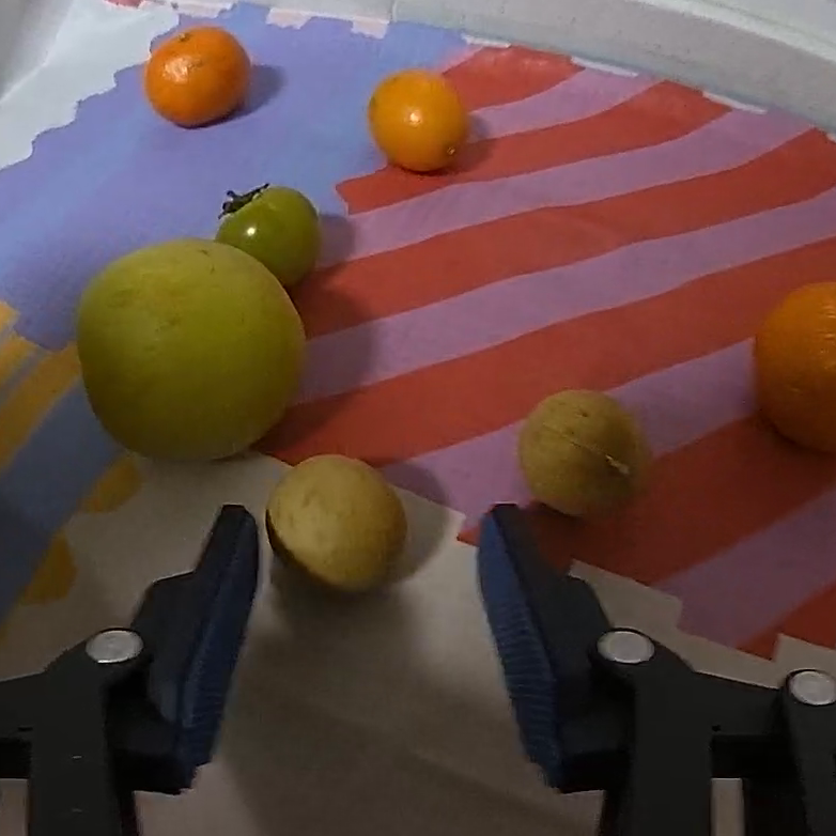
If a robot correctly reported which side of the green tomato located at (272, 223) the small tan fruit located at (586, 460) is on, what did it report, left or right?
right
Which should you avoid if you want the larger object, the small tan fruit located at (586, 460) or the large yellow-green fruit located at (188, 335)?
the small tan fruit
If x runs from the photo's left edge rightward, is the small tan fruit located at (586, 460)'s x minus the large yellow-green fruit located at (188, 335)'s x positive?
yes
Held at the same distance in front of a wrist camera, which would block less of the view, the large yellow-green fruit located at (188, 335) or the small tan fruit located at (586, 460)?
the small tan fruit
